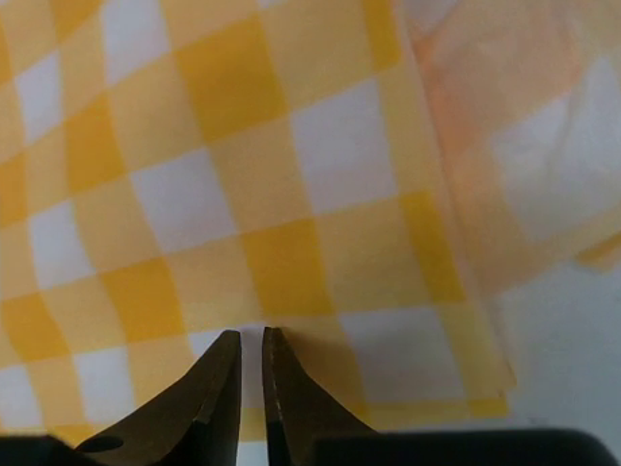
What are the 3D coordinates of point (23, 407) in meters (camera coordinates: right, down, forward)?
(-0.114, 0.069, 0.199)

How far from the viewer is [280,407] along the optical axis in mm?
87

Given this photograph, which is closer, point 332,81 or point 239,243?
point 332,81

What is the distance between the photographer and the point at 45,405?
0.632 feet

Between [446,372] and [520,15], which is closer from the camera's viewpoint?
[520,15]

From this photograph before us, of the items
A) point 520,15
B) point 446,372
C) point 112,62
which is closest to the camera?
point 520,15

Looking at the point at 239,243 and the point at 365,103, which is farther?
the point at 239,243

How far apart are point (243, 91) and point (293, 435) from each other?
0.087m

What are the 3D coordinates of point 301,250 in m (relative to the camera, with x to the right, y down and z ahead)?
(-0.002, 0.004, 0.132)

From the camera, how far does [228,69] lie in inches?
5.18

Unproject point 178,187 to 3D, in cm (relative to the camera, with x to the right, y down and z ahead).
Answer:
(-3.7, -1.3, 14.7)

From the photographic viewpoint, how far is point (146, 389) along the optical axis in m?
0.166

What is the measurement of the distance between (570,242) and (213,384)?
7.8 cm

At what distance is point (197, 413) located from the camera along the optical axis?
8.4 cm

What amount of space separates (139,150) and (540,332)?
11.4 cm

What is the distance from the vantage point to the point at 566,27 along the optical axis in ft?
0.340

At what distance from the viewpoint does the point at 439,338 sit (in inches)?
4.95

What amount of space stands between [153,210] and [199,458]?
102 mm

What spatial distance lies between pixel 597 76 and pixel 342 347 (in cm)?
7.9

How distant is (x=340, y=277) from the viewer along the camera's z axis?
0.128 meters

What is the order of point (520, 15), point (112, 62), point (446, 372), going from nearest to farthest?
point (520, 15)
point (446, 372)
point (112, 62)

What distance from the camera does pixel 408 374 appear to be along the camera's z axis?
0.131m
